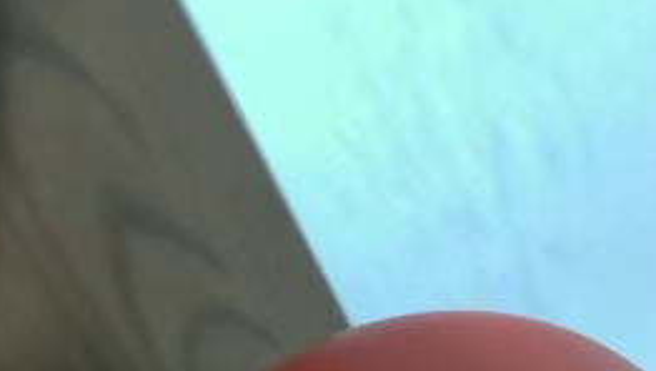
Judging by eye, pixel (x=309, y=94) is 0.439 m from the camera.
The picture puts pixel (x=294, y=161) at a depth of 0.491 m.
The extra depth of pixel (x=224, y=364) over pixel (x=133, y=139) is 0.095 m.
